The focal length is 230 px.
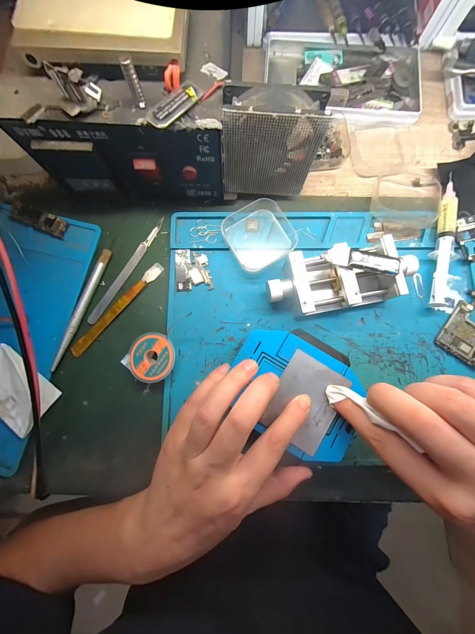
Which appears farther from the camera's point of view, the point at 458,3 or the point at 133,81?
the point at 458,3

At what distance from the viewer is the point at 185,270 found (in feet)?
0.757

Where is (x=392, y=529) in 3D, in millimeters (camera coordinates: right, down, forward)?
(637, 874, 929)

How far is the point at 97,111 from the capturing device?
0.159m

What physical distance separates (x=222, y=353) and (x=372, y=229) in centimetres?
20.5

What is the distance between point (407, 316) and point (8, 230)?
0.407 meters

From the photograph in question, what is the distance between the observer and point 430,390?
0.458 ft

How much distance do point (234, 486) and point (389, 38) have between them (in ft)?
1.522

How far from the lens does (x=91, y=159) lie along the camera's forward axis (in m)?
0.182

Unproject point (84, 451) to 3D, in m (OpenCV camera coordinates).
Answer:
(-0.140, 0.124, 0.208)

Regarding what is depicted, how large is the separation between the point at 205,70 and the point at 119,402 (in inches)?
11.14

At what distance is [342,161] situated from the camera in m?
0.255

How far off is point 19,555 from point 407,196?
52.4 centimetres

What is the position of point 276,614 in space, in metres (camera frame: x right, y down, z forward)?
(0.038, 0.286, 0.217)

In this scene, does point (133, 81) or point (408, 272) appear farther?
point (408, 272)

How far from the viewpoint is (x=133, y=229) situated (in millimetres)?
240

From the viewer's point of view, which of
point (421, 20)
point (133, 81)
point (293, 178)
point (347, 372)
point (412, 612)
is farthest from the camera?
point (412, 612)

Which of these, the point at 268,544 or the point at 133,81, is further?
the point at 268,544

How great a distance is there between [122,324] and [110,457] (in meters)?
0.124

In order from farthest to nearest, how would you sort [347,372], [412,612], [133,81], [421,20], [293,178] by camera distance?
[412,612]
[421,20]
[293,178]
[347,372]
[133,81]

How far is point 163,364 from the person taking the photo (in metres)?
0.210

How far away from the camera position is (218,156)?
0.185 metres

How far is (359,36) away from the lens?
253mm
